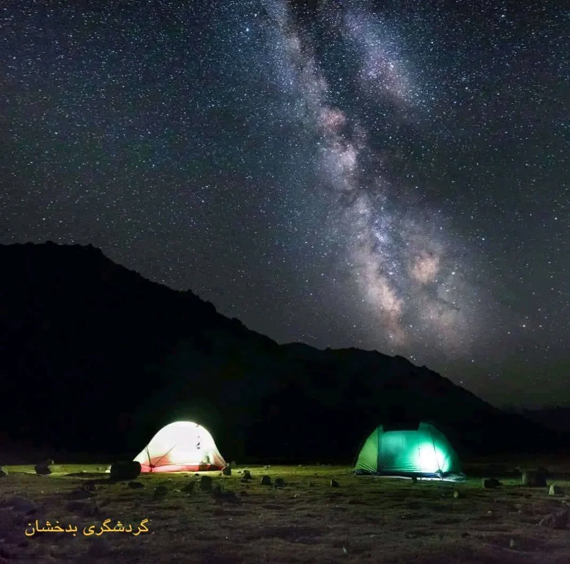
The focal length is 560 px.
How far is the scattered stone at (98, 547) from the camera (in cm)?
755.1
